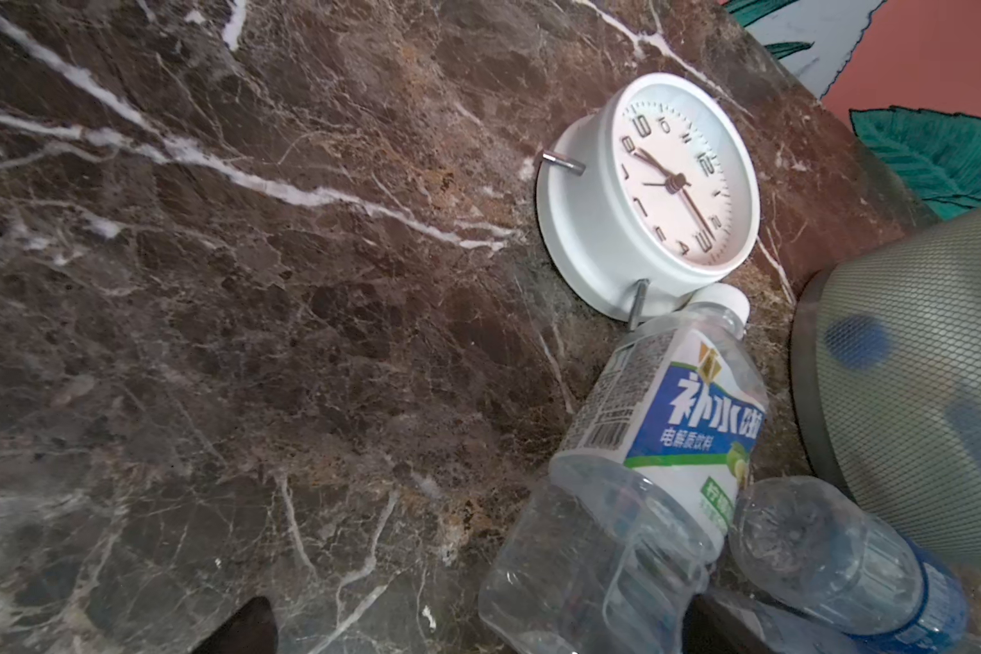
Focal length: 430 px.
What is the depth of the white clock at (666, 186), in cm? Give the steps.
Physical size ≈ 12.0 cm
Edge pixels: (554, 262), (740, 137)
Size in the image = √((740 − 554)² + (262 − 137)²) = 224 px
Distance = focal length × physical size / size in the image = 430 × 12.0 / 224 = 23.0 cm
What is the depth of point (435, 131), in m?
0.22
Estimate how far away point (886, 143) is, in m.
0.46
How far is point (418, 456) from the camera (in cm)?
18.9
